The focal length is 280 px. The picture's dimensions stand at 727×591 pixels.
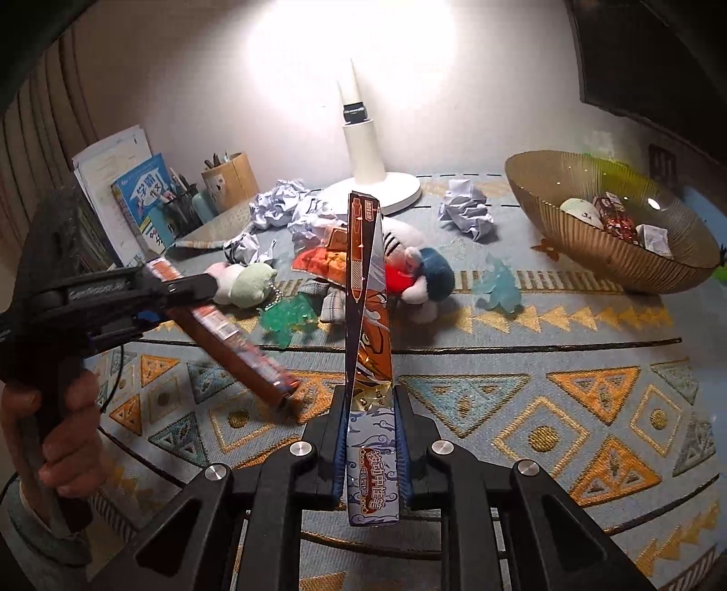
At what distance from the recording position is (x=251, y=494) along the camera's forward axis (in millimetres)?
61

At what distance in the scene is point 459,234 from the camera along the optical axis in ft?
0.927

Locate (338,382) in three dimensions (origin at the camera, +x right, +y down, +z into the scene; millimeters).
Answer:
(-19, 41, 186)

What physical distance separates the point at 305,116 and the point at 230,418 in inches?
18.72

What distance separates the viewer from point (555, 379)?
0.151 metres

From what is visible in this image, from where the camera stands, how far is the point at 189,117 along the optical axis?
1.229 ft

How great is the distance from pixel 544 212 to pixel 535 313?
0.269 feet

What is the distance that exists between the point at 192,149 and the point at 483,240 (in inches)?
23.31

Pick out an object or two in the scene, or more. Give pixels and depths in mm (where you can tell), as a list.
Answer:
- white plush toy [418,277]: 188 mm
- gold bowl [614,268]
- flat orange pen box [366,296]: 123 mm
- green blob [286,318]: 222 mm

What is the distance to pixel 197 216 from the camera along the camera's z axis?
506 mm

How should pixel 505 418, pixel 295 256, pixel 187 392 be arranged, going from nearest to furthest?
pixel 505 418 < pixel 187 392 < pixel 295 256

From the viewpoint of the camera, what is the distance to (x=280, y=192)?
0.359 meters

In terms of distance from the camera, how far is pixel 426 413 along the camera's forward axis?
0.159m

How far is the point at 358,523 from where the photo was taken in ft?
0.249

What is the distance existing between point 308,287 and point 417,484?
190 mm

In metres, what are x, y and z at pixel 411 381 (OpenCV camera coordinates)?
(0.029, 0.039, 0.176)

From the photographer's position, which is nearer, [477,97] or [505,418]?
[505,418]

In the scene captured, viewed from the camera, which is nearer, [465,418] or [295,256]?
[465,418]
